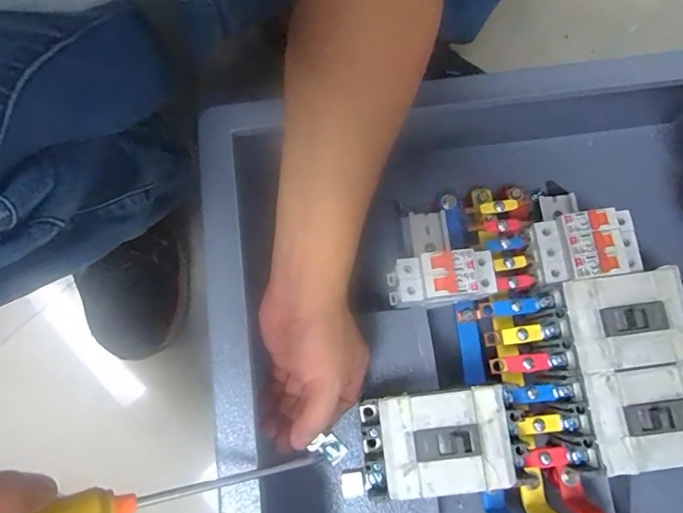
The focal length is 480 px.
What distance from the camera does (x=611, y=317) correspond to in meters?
0.372

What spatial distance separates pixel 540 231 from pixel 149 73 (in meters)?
0.323

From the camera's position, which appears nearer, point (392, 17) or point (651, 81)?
point (392, 17)

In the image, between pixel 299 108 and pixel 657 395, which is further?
pixel 657 395

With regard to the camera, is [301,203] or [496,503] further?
[496,503]

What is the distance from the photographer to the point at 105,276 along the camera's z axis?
1.571ft

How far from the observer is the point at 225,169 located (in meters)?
0.388

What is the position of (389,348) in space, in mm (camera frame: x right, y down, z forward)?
(45, 85, 444)

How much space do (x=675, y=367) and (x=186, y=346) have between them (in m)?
0.461

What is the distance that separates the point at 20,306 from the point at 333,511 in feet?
1.333

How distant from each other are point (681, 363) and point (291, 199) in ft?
1.077

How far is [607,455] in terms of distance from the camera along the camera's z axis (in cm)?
35.7

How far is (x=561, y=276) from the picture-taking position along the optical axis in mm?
396

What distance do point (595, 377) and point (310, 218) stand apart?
0.255m

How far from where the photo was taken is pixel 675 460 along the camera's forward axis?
0.350 meters

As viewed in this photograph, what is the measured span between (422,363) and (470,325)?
0.064m

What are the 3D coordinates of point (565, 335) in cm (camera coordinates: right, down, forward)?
(18.4, 6.5, 38.7)

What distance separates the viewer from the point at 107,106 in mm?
295

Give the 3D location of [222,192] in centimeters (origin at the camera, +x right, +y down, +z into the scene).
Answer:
(-9.5, -5.1, 38.8)

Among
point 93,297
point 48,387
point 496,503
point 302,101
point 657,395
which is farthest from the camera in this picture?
point 48,387

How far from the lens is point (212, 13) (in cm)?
37.3

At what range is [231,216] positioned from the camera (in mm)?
382

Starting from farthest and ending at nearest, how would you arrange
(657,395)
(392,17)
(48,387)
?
(48,387) → (657,395) → (392,17)
